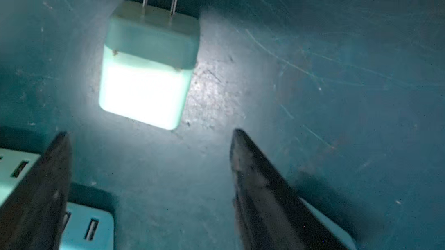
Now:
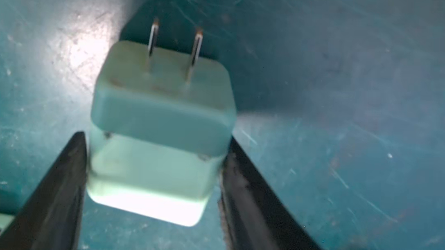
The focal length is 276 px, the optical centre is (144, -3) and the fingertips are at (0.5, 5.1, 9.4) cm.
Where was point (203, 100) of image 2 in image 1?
[178, 30]
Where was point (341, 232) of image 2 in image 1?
[292, 160]
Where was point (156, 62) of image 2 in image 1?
[149, 10]
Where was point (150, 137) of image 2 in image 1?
[142, 54]
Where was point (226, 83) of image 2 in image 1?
[191, 24]
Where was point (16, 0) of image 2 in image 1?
out of view
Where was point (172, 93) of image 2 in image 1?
[159, 25]
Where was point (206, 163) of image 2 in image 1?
[180, 75]
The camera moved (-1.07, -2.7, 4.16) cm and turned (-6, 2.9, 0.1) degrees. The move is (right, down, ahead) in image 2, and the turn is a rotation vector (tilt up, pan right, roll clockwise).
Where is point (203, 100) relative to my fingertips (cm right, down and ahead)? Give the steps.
Match in image 1: (178, 30)
Lens distortion: small
With the camera's turn undone = (178, 30) rotated by (6, -2.9, -0.1) degrees = (164, 1)
Parallax in y = 1 - 100 = -99 px
Pixels from centre = 1 - (-3) = 4 px
Depth = (focal length * move down - pixels from centre * move ahead) / parallax = (276 * (-2.7) - 4 * 4.16) / (-99) = (-745.2 - 16.64) / (-99) = -761.84 / (-99) = 7.7 cm
Right of the camera ~ 1.7 cm
Down from the camera ~ 2.7 cm
From the fingertips = (right, down, depth) - fingertips = (1.7, 2.7, 7.7) - (0.5, 5.1, 9.4) = (1.2, -2.4, -1.7) cm
Would the fingertips close on that exact spot? no
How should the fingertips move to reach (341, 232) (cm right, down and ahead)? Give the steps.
Match in image 1: (292, 160)
Lens distortion: small
With the camera's turn undone = (292, 160) rotated by (6, -2.9, -0.1) degrees = (268, 120)
Parallax in y = 120 - 232 = -112 px
Pixels from centre = 120 - (-3) = 123 px
Depth = (focal length * move down - pixels from centre * move ahead) / parallax = (276 * (-2.7) - 123 * 4.16) / (-112) = (-745.2 - 511.68) / (-112) = -1256.88 / (-112) = 11.2 cm
Right of the camera ~ 8.0 cm
Down from the camera ~ 8.9 cm
From the fingertips = (right, down, depth) - fingertips = (8.0, 8.9, 11.2) - (0.5, 5.1, 9.4) = (7.5, 3.8, 1.8) cm
Would the fingertips close on that exact spot? no
